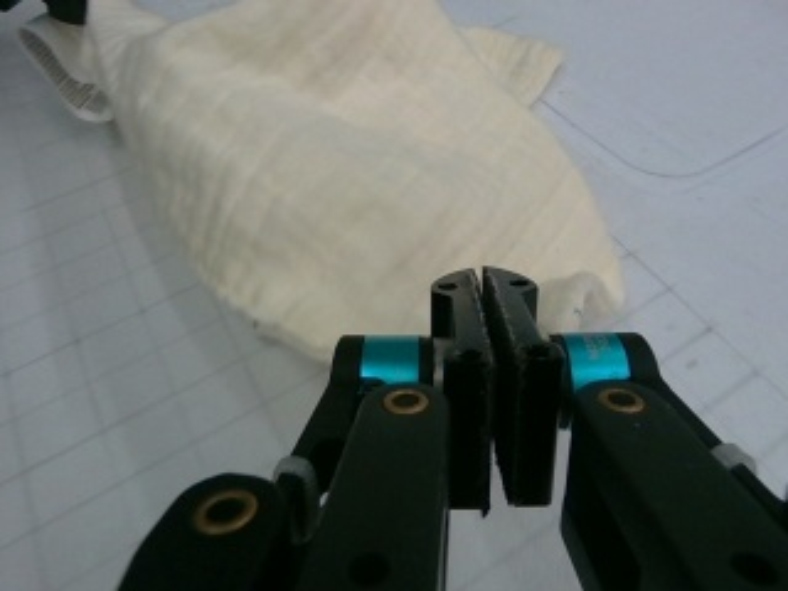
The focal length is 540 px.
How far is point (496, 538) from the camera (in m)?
0.148
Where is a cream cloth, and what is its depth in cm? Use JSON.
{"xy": [237, 94], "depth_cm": 21.5}
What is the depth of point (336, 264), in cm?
19.5
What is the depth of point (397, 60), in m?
0.238
